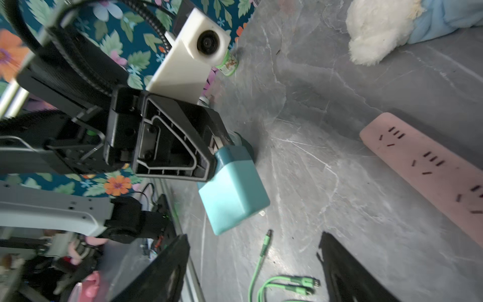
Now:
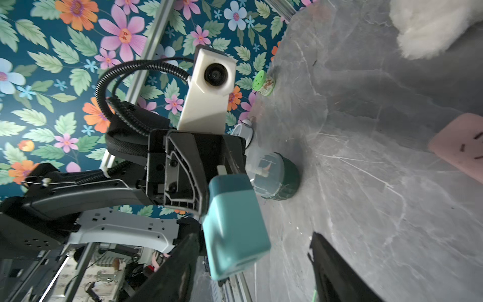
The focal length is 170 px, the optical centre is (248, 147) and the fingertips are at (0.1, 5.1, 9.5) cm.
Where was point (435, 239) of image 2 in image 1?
[354, 207]
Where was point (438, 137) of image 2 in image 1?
[366, 129]
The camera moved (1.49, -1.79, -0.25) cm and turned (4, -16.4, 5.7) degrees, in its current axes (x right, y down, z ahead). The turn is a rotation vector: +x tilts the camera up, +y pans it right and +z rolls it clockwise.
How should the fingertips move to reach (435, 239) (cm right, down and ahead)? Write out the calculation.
In image 1: (354, 207)
Lens distortion: small
With the camera's turn undone = (354, 207) rotated by (-4, 16.4, -5.7) degrees = (453, 223)
Shift in x = 453 − 435 = 18 px
Pixels from centre = 453 − 248 = 205 px
Depth = (focal length × move right − pixels from centre × move ahead) ÷ shift = (170 × 1.49 − 205 × (-0.25)) ÷ 18 = (253.3 − (-51.25)) ÷ 18 = 304.55 ÷ 18 = 16.9 cm
Right of the camera ≈ 18.6 cm
Down from the camera ≈ 8.7 cm
From the fingertips = (right, down, depth) − fingertips = (18.6, 8.7, 16.9) − (0.1, 5.1, 9.5) = (18.5, 3.6, 7.4) cm
Between the fingers? no
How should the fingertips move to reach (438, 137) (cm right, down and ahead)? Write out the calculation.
In image 1: (366, 129)
Lens distortion: small
With the camera's turn undone = (366, 129) rotated by (-4, 16.4, -5.7) degrees = (454, 119)
Shift in y = 119 − 137 = -18 px
Pixels from centre = 119 − 147 = -28 px
Depth = (focal length × move down − pixels from centre × move ahead) ÷ shift = (170 × (-1.79) − (-28) × (-0.25)) ÷ (-18) = (-304.3 − 7) ÷ (-18) = -311.3 ÷ (-18) = 17.3 cm
Right of the camera = (x − centre x) × depth ÷ focal length = (438 − 248) × 17.3 ÷ 170 = 19.3 cm
Down from the camera = (y − centre y) × depth ÷ focal length = (137 − 147) × 17.3 ÷ 170 = -1.0 cm
From the fingertips = (right, down, depth) − fingertips = (19.3, -1.0, 17.3) − (0.1, 5.1, 9.5) = (19.2, -6.1, 7.8) cm
Between the fingers? no
